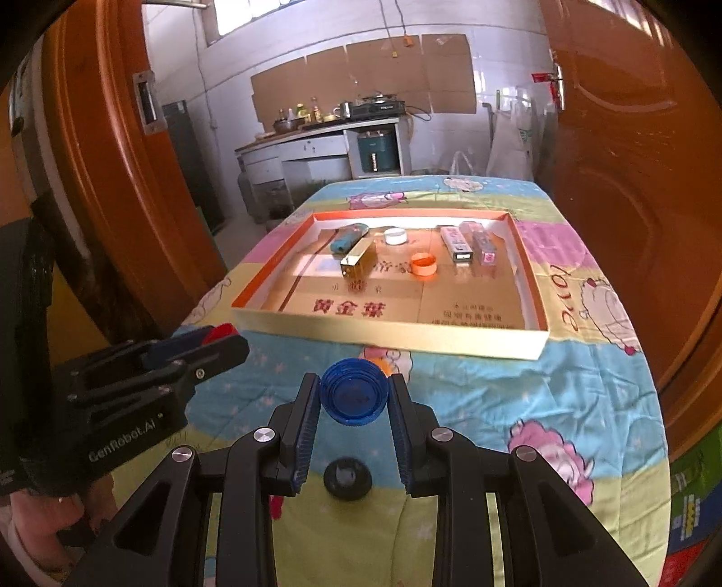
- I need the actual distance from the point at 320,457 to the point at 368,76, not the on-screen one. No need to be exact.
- 2.3 metres.
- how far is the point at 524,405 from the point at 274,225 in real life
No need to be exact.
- 2.2 metres.
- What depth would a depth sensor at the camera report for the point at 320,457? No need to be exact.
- 0.2 metres.
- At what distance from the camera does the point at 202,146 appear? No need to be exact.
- 2.2 metres.
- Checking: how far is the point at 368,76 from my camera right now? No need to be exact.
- 1.5 metres.
